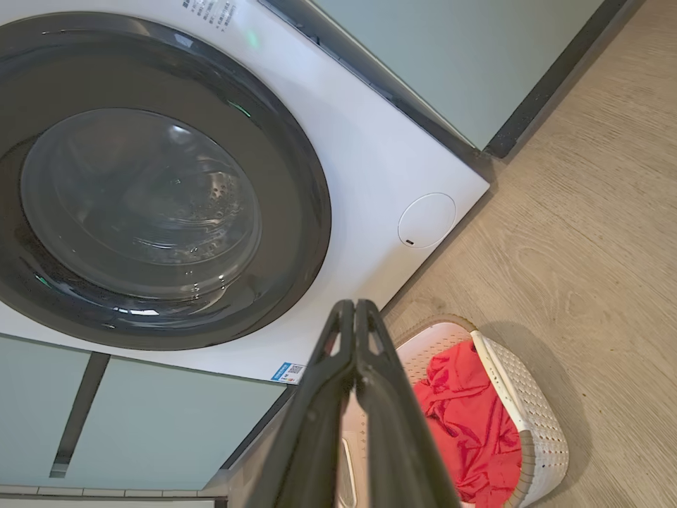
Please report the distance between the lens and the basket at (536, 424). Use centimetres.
33.7
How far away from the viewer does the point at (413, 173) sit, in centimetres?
55.5
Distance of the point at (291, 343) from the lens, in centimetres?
72.7
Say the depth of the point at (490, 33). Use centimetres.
47.3
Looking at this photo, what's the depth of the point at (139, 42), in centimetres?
35.0
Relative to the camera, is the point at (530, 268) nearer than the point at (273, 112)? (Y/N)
N
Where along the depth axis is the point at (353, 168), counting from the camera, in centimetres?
52.4
